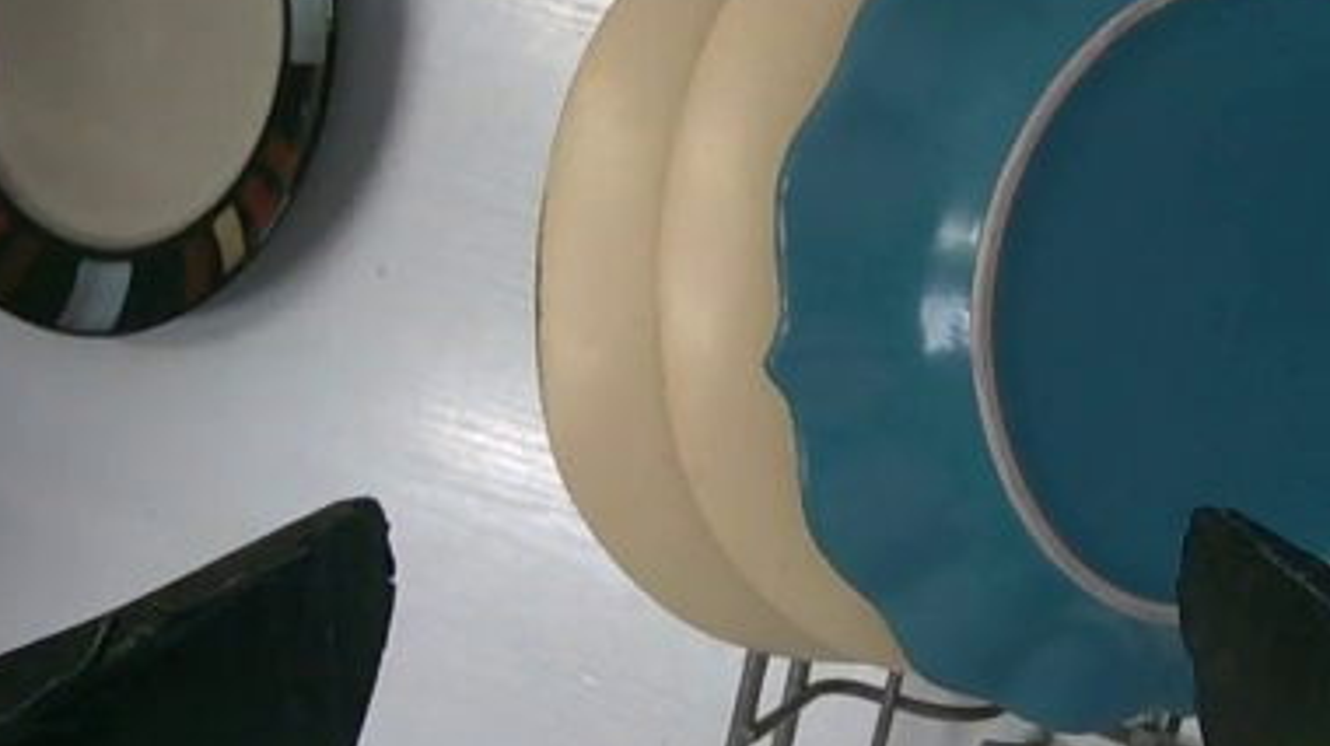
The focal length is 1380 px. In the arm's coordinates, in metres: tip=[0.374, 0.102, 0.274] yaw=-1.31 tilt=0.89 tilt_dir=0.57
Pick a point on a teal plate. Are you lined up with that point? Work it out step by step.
Teal plate: at (1139, 236)
Spot straight below the gripper: (1038, 432)
Gap right in the image ~ 0.017 m
Gap up in the image ~ 0.039 m
Image right, in the arm's axes = (cos(yaw), sin(yaw)) = (cos(-1.31), sin(-1.31)) = (0.258, -0.966)
Image up, in the arm's axes = (-sin(yaw), cos(yaw)) = (0.966, 0.258)
Move = gap right * image right + gap up * image up = 0.017 * (0.258, -0.966) + 0.039 * (0.966, 0.258) = (0.042, -0.006) m
Goal = tip + move = (0.374, 0.102) + (0.042, -0.006) = (0.416, 0.096) m
Length of the move = sqrt(0.042**2 + (-0.006)**2) = 0.042 m
Lined up (within 0.02 m)? 0.042 >= 0.02, so no
